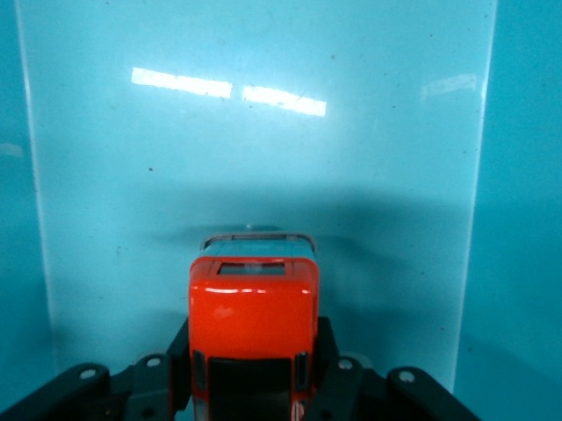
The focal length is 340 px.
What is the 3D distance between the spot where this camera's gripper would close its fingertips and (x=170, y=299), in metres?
0.052

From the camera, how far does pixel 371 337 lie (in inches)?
7.09

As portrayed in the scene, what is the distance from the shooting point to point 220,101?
0.533 feet

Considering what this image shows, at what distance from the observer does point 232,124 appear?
0.538 feet

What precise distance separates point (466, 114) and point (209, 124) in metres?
0.124

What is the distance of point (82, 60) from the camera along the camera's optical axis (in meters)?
0.159

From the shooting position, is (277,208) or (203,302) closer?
(203,302)

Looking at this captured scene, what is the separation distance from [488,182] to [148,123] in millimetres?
165

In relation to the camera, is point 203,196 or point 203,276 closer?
point 203,276

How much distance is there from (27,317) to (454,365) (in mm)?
221

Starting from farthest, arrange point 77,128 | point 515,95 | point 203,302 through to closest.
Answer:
point 77,128 > point 515,95 > point 203,302

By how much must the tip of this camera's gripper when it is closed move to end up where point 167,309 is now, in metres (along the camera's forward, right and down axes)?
(0.015, -0.050, -0.008)

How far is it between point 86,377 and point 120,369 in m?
0.091

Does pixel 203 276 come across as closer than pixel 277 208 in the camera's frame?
Yes

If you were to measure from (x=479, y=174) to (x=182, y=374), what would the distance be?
160 mm

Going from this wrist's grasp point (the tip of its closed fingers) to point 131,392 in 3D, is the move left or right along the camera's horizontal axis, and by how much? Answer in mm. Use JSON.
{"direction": "left", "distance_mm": 35}

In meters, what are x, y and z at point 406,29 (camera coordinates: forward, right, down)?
(0.156, 0.057, -0.085)

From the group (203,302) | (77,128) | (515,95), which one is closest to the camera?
(203,302)

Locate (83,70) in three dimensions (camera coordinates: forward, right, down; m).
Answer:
(0.160, -0.095, -0.067)

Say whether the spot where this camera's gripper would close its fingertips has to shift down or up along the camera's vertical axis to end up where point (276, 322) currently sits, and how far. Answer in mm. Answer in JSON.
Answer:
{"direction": "up", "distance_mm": 22}

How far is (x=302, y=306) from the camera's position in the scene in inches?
4.57

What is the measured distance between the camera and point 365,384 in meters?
0.110

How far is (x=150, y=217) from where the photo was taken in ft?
0.563

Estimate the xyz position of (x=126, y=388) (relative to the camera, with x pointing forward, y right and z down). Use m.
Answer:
(0.108, -0.051, 0.057)

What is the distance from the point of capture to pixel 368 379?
11.3 cm

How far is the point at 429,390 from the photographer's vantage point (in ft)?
0.329

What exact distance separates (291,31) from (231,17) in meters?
0.029
